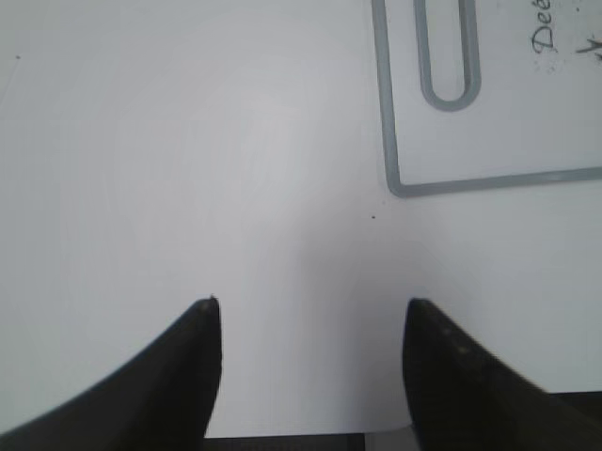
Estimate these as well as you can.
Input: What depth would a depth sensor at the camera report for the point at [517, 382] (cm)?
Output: roughly 8.1cm
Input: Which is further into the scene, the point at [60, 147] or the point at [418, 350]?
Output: the point at [60, 147]
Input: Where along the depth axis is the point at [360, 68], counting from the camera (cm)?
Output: roughly 32.5cm
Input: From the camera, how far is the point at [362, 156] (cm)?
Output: roughly 32.8cm
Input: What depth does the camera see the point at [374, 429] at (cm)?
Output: roughly 33.9cm
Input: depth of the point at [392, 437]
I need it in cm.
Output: roughly 33.8cm
